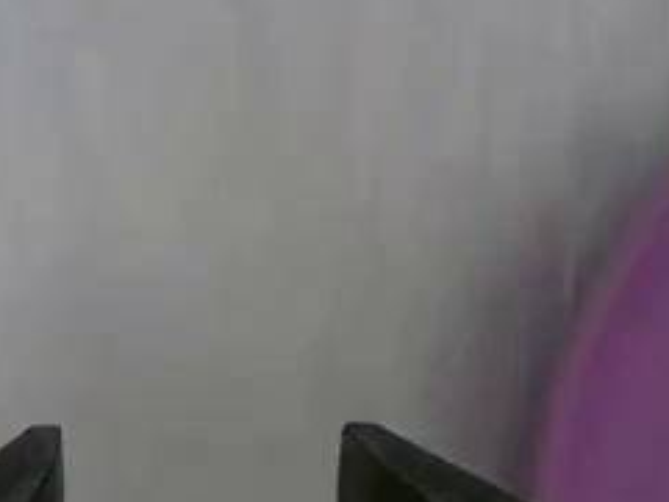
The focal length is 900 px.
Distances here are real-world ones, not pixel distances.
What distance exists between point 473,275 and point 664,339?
41 millimetres

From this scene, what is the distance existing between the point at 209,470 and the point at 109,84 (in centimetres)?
8.2

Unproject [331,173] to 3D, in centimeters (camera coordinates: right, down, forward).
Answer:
(-0.2, -1.6, 19.3)

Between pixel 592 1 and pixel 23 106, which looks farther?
pixel 592 1

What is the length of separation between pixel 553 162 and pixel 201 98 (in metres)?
0.076

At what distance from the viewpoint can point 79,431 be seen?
0.174m

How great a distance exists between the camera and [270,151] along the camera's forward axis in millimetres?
190

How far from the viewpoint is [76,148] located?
7.02 inches

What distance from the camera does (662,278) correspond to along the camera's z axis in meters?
0.205

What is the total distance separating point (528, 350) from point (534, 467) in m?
0.024

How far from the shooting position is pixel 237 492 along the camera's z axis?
0.597 ft

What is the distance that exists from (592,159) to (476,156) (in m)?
0.026

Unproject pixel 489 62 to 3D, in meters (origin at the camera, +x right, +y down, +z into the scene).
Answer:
(0.031, -0.039, 0.204)

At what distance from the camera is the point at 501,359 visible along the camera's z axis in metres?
0.200

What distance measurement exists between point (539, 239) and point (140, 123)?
8.8 cm

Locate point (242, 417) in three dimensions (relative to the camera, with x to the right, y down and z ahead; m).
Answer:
(-0.019, 0.034, 0.184)

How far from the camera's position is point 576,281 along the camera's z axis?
8.11 inches

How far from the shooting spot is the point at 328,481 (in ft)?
0.616

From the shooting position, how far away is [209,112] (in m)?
0.187
